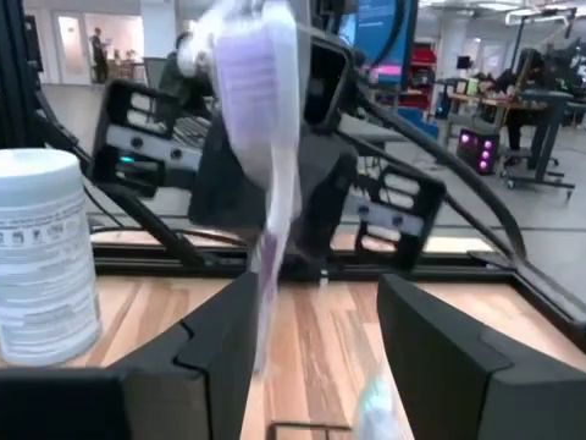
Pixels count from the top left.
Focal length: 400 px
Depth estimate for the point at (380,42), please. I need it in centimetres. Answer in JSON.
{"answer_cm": 86.3}
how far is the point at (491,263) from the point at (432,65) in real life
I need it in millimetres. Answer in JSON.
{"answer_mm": 5304}
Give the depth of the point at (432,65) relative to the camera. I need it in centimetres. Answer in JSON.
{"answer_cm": 529.7}
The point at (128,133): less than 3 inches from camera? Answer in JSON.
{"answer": false}
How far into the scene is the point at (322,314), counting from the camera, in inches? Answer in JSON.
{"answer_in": 21.2}
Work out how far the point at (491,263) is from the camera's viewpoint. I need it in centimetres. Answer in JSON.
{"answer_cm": 67.9}
